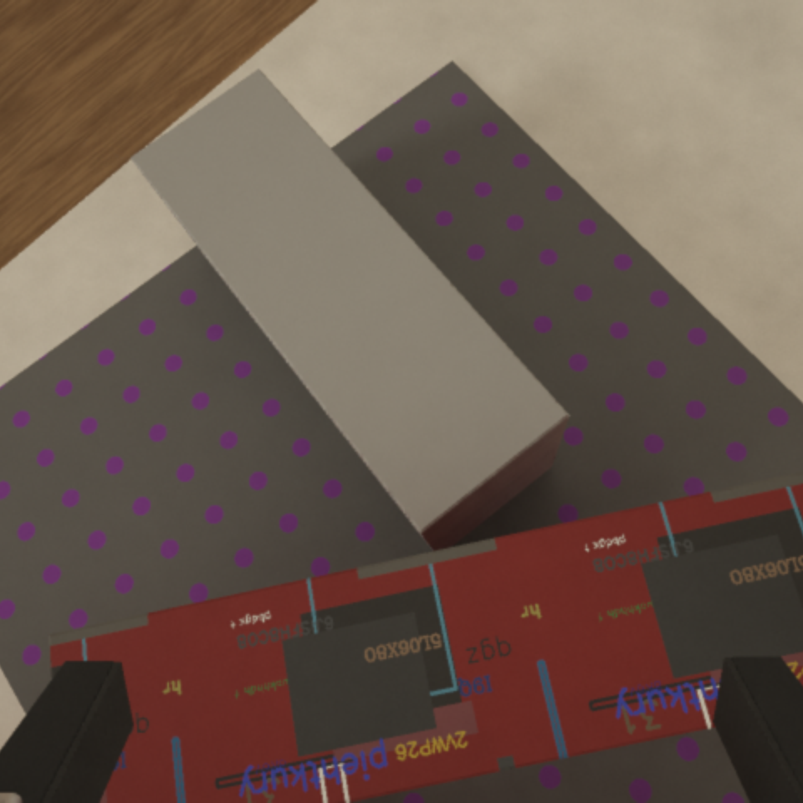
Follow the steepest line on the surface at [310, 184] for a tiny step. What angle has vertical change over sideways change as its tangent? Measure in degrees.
0
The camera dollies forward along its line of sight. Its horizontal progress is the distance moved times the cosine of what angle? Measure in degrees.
72
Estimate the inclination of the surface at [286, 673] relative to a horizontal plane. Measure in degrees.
0
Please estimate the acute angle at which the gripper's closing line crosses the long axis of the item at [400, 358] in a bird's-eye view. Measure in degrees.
53
